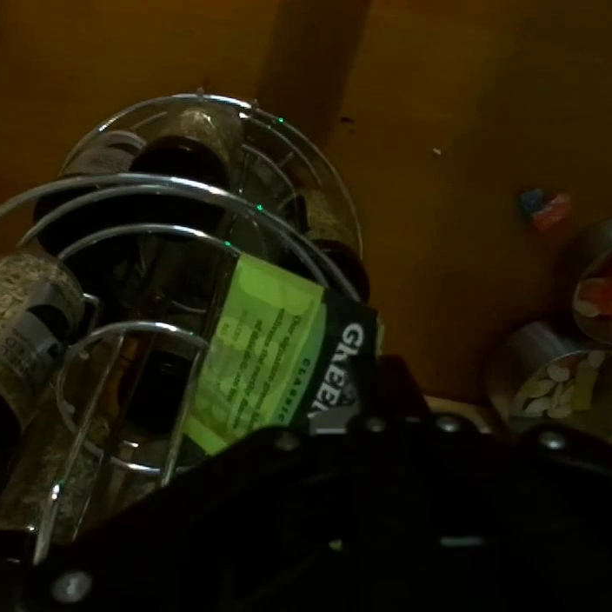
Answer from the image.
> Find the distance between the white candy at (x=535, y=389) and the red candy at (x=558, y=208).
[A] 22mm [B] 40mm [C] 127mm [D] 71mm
[C]
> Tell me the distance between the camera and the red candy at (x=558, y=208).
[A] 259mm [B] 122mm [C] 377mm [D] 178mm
[C]
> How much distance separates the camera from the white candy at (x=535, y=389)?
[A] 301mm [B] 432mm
[B]
